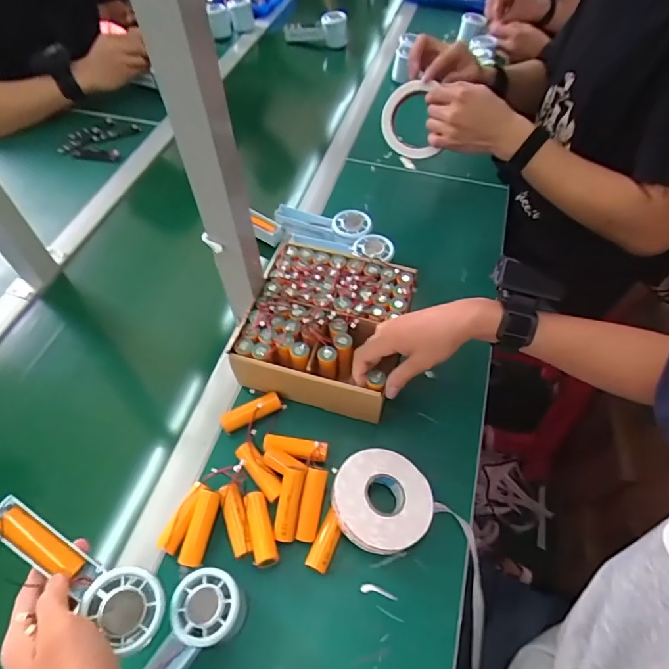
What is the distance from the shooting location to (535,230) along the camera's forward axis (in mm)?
750

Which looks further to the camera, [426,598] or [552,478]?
[552,478]

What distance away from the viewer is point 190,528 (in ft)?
1.512

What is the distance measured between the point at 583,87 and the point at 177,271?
3.992 feet

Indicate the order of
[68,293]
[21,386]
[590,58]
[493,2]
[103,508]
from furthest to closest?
[493,2], [103,508], [21,386], [68,293], [590,58]

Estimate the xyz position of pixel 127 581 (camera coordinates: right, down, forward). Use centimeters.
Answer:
(-15.9, 19.0, 35.4)

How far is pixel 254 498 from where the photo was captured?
0.483 meters

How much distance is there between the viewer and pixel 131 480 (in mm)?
1129

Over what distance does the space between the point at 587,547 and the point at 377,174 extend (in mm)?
945

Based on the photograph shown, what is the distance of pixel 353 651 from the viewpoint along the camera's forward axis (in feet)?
1.379

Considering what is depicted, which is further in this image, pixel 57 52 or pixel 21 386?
pixel 21 386

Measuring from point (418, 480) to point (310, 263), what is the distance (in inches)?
11.67

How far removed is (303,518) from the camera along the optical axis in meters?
0.464

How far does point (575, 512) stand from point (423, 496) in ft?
2.759

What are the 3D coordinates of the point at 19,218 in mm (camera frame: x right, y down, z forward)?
(-418, -154, 608)

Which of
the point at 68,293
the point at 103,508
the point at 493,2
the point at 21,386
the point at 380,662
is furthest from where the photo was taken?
the point at 493,2

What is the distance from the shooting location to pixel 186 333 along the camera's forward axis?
5.495ft

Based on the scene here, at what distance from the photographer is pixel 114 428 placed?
3.626 ft

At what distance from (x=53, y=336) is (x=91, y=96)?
488 millimetres

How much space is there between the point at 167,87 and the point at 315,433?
0.383 metres

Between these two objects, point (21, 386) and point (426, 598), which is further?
point (21, 386)

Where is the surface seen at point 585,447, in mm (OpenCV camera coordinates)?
(576, 260, 1050)

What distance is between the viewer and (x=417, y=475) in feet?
1.621
